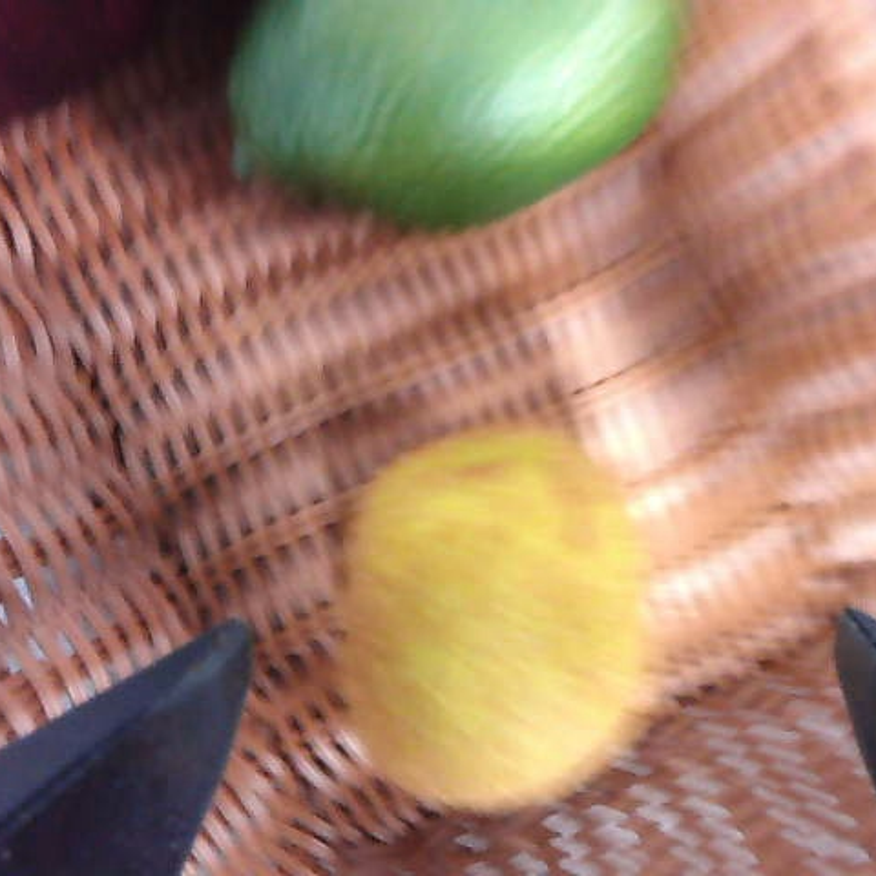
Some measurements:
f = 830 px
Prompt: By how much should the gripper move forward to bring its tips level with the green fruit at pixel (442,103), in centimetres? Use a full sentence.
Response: Projected onto the approach axis, the distance from the fingertips to the green fruit at pixel (442,103) comes to 4.1 centimetres.

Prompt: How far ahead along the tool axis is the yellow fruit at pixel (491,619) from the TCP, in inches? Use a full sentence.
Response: The gripper's remaining advance to be level with the yellow fruit at pixel (491,619) is 0.5 inches.

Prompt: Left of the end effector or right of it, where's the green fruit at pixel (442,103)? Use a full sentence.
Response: Compared with the jaws, the green fruit at pixel (442,103) is off to the left.

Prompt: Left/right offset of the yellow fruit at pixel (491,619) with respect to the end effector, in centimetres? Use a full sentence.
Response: The left/right displacement of the yellow fruit at pixel (491,619) relative to the tool tip is 1.0 centimetres to the left.

